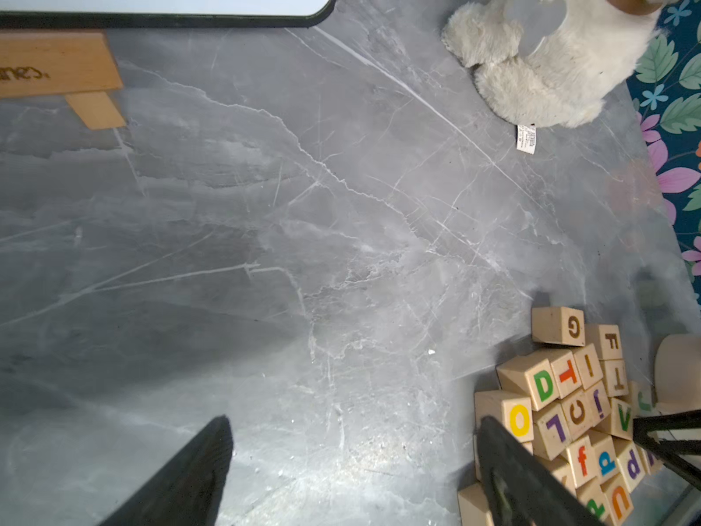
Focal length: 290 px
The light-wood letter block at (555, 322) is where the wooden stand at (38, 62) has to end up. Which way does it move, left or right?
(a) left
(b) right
(b) right
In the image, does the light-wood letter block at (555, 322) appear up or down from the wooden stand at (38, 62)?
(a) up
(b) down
(b) down
